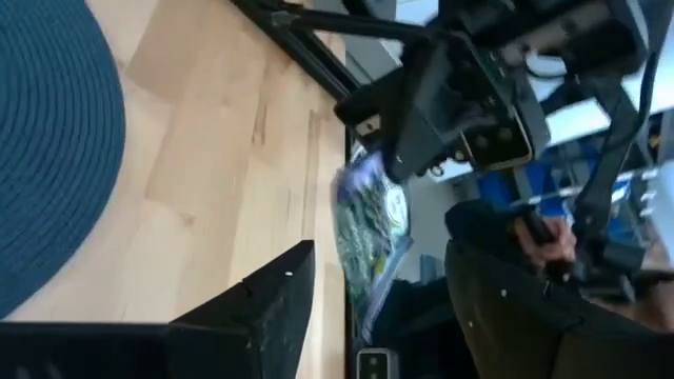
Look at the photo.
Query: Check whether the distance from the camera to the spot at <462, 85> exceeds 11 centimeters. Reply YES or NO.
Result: YES
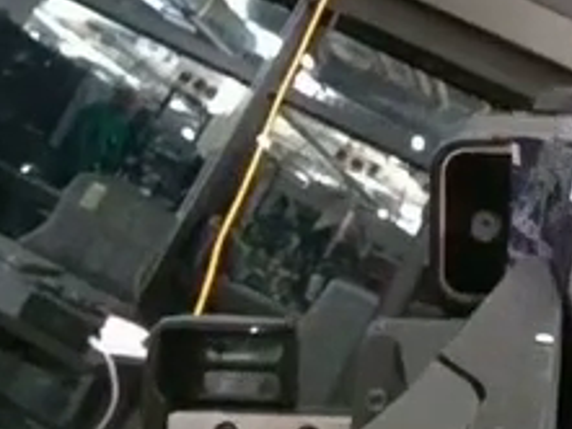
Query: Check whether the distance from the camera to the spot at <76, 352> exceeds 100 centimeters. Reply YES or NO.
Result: YES
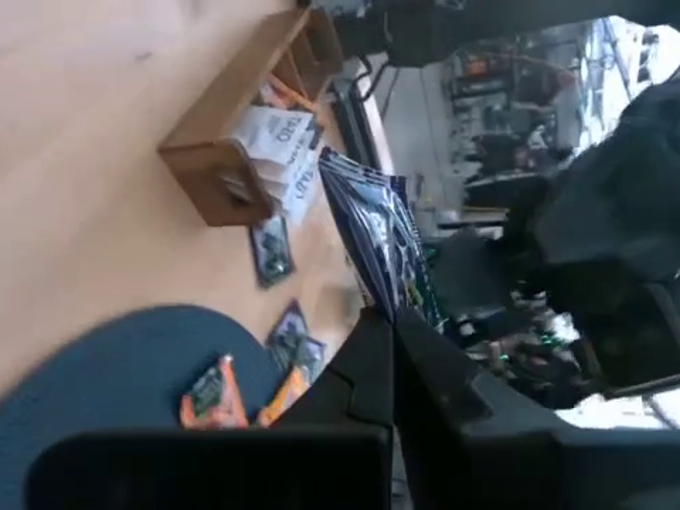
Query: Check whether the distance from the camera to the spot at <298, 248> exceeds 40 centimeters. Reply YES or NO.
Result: YES
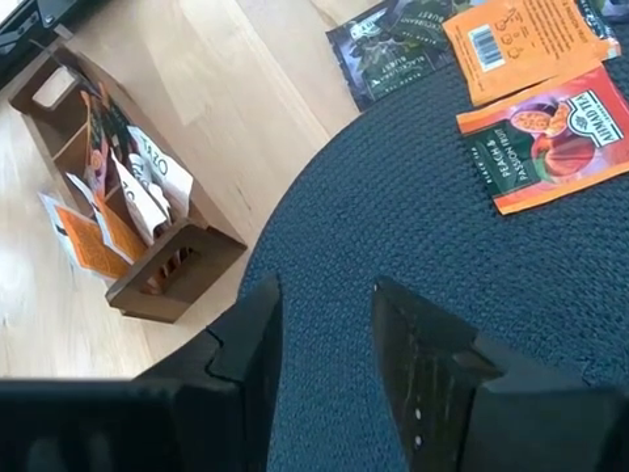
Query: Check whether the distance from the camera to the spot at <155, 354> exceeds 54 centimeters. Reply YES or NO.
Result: NO
